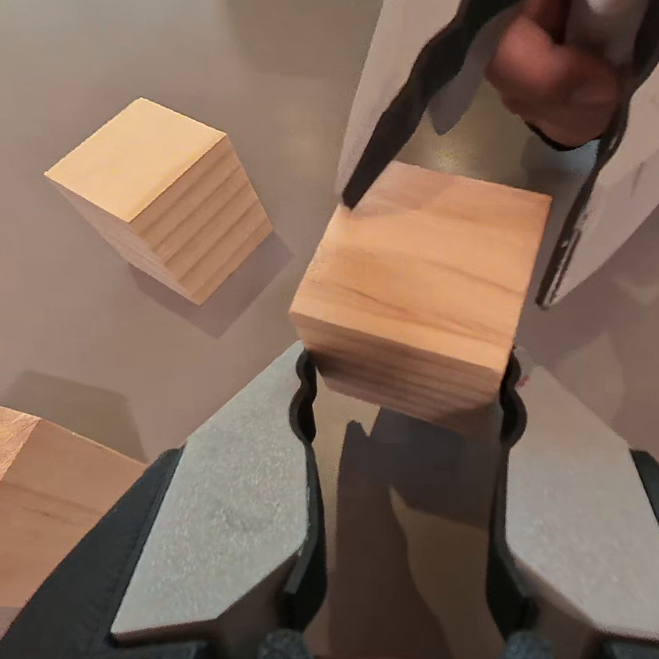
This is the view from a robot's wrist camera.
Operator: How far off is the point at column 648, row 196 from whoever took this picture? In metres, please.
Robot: 0.09 metres from the camera.
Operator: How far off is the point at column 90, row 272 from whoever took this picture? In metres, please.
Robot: 0.25 metres.
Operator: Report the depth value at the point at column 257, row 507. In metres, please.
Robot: The depth is 0.08 metres.
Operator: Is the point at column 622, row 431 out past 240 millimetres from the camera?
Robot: No.
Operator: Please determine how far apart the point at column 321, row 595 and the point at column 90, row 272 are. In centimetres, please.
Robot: ~22 centimetres
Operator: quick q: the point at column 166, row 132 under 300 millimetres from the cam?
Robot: Yes.
